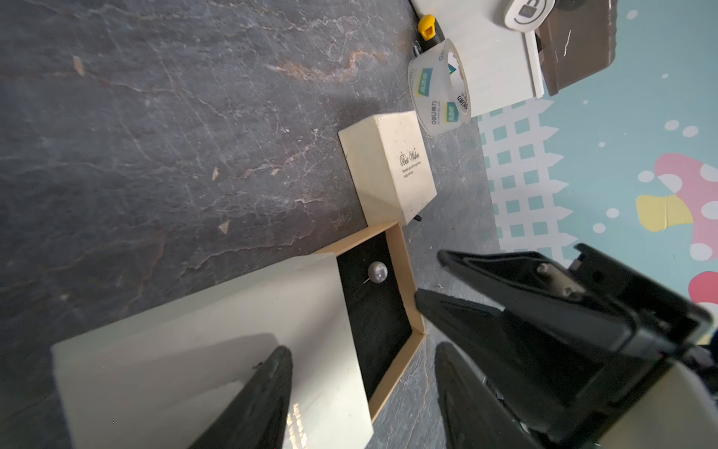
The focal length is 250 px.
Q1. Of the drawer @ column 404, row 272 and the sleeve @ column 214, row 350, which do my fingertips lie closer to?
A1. The sleeve

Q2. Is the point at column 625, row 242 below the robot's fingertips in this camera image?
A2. No

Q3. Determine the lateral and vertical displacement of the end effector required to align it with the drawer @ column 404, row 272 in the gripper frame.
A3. Right 3.3 cm, then down 3.4 cm

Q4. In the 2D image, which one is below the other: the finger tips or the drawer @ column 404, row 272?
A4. The finger tips

